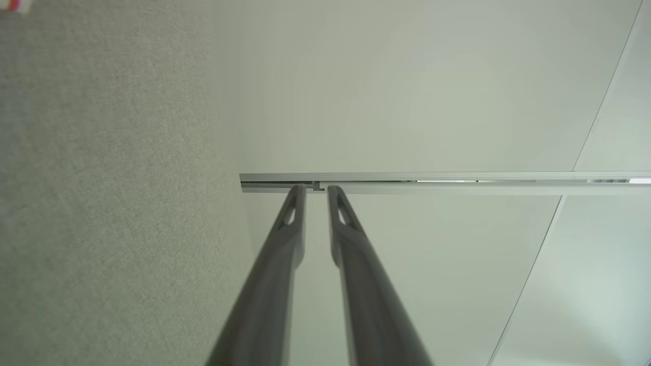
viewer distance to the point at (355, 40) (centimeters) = 59.7
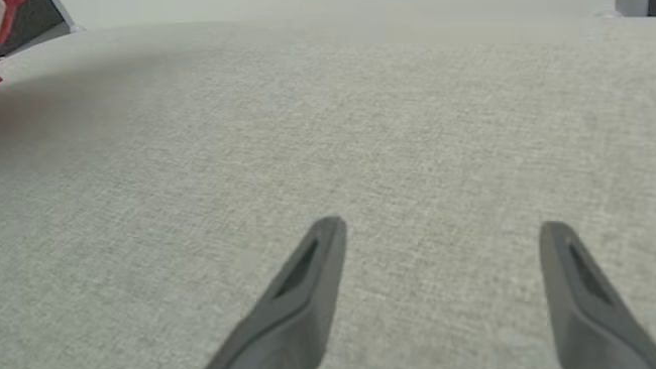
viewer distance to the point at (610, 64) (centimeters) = 20.6
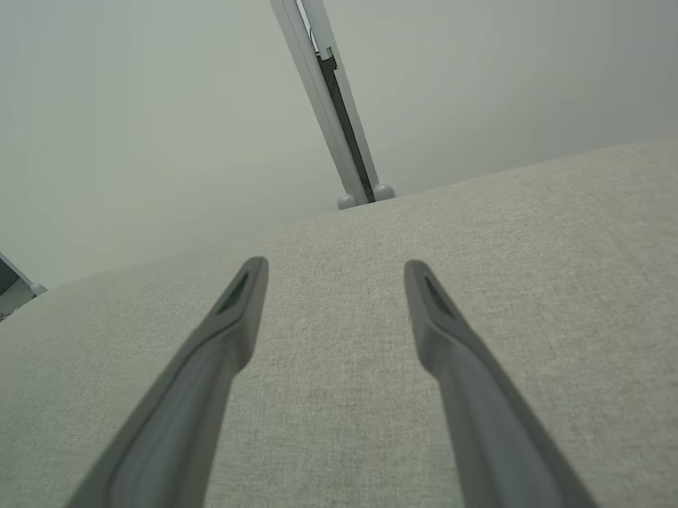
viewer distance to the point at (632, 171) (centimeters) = 28.1
